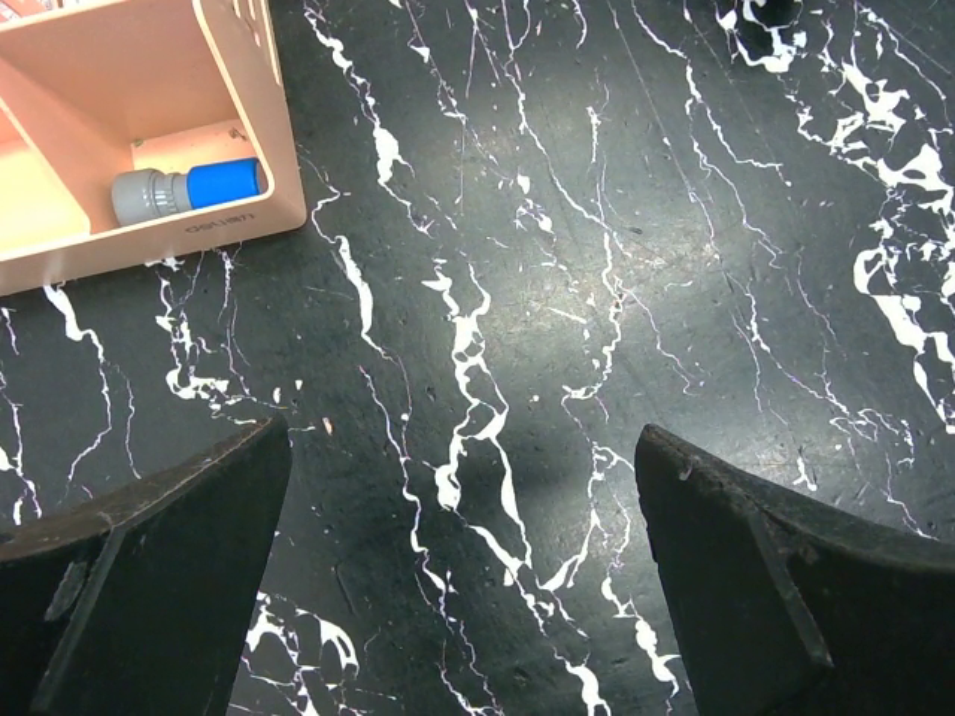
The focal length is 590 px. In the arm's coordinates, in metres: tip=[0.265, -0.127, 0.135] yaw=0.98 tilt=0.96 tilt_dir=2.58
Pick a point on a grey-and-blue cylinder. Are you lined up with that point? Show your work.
Grey-and-blue cylinder: pixel (146, 194)
Going straight down, the gripper lands at: (476, 425)
Gap right in the image ≈ -0.144 m
Gap up in the image ≈ 0.101 m
Image right, in the arm's axes = (cos(yaw), sin(yaw)) = (cos(0.98), sin(0.98)) = (0.557, 0.830)
Image up, in the arm's axes = (-sin(yaw), cos(yaw)) = (-0.830, 0.557)
Move = gap right · image right + gap up · image up = -0.144 · (0.557, 0.830) + 0.101 · (-0.830, 0.557) = (-0.164, -0.063) m
Target = tip + move = (0.265, -0.127) + (-0.164, -0.063) = (0.101, -0.190) m
Length of the move = √((-0.164)² + (-0.063)²) = 0.176 m
Lined up (within 0.02 m)? 0.176 ≥ 0.02, so no
